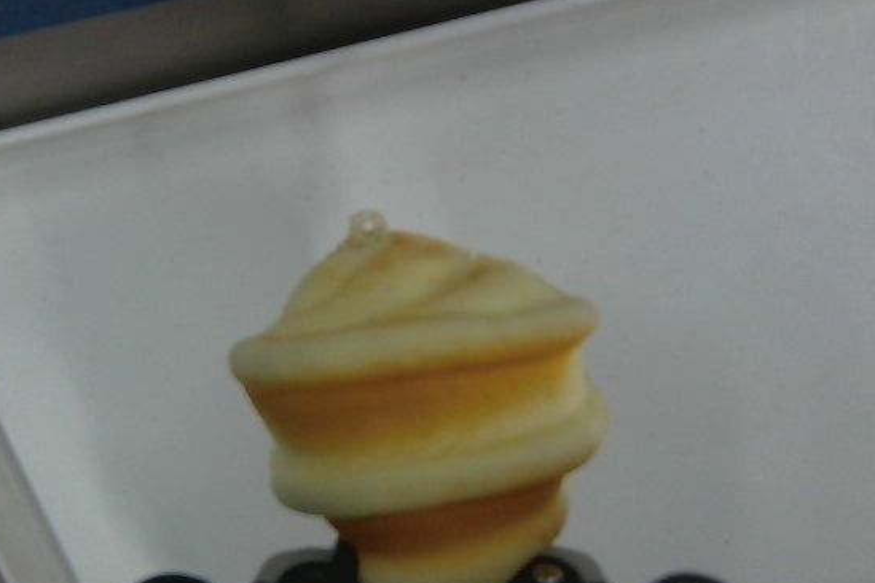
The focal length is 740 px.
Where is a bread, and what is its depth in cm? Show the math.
Pixel: (423, 394)
Edge pixels: (298, 285), (562, 526)
Size in the image = sqrt((562 - 298)^2 + (526 - 285)^2) = 357 px
Actual size: about 5.4 cm
Depth = focal length * actual size / size in the image = 740 * 5.4 / 357 = 11.2 cm
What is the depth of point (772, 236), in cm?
19.1
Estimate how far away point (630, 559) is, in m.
0.226
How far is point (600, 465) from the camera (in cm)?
21.3
